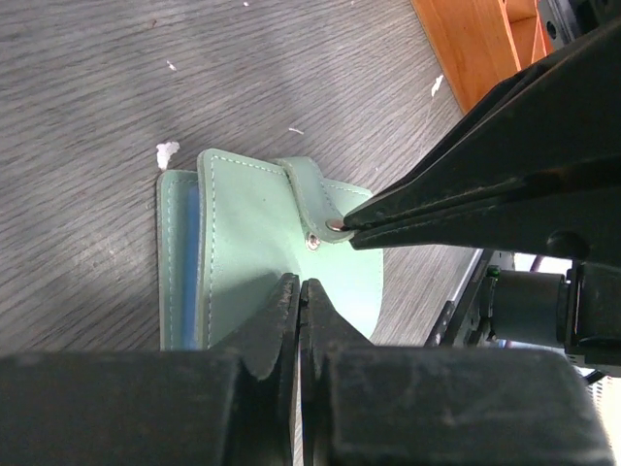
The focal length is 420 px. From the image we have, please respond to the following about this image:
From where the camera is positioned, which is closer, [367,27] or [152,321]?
[152,321]

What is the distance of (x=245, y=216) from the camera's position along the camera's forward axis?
0.14 m

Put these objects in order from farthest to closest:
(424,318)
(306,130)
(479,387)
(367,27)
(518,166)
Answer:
(424,318)
(367,27)
(306,130)
(518,166)
(479,387)

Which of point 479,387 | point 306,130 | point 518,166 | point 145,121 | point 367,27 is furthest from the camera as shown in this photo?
point 367,27

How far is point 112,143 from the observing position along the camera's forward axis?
0.11 metres

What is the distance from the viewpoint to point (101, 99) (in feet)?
0.37

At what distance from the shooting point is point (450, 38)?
280mm

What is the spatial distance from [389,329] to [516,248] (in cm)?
15.0

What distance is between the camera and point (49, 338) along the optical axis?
102mm

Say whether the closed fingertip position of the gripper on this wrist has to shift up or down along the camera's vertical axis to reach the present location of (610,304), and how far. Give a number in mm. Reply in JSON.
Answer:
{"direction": "down", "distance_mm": 32}

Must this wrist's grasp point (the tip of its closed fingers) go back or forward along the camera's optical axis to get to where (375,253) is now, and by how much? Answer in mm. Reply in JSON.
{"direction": "forward", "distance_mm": 44}

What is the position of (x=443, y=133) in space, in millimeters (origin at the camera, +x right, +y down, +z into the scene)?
(99, -74, 312)

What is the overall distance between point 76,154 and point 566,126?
0.11 m

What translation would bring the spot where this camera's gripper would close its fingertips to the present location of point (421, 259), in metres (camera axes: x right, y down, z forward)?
(0.079, -0.001, 0.134)

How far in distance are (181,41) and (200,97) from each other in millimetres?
18

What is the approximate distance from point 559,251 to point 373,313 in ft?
0.34

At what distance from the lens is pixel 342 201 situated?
0.18 m

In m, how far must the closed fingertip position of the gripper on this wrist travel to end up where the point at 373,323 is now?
0.06

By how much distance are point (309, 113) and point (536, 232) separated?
0.11m

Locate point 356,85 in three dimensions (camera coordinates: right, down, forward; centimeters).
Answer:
(2.4, -7.5, 21.5)

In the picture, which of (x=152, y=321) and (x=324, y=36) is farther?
(x=324, y=36)

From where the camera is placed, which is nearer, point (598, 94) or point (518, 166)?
point (598, 94)

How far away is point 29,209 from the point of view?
9.8 centimetres

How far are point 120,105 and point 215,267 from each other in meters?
0.05

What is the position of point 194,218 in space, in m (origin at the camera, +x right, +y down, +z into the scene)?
(-0.036, -0.004, 0.131)

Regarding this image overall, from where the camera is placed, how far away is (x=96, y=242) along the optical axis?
111 mm

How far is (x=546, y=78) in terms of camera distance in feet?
0.27
